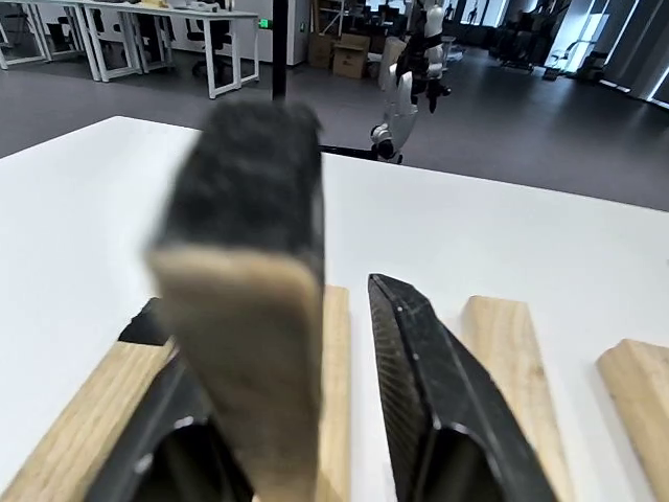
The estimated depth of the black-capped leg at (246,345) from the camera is 3.9 cm.
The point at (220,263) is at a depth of 3.3 cm.
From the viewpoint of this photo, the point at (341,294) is 18.7 cm away.
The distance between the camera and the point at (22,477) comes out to 10.8 cm.
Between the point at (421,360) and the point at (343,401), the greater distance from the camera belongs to the point at (343,401).
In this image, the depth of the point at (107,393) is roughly 13.4 cm.
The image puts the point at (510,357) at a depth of 16.7 cm.
